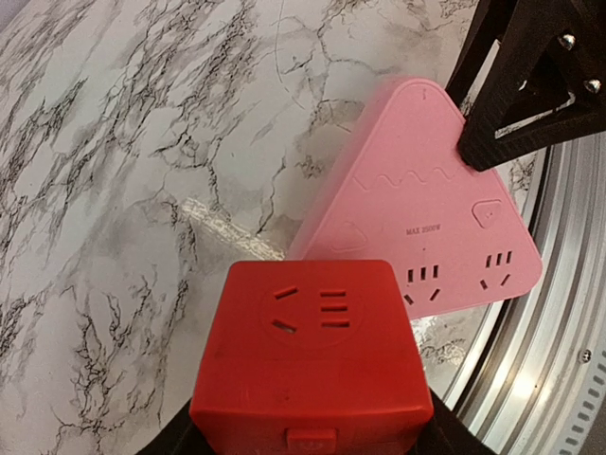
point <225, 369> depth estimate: 7.3 cm
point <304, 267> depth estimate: 10.8 cm
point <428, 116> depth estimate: 11.1 cm
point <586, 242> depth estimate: 19.0 cm
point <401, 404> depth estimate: 6.3 cm
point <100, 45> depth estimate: 23.7 cm
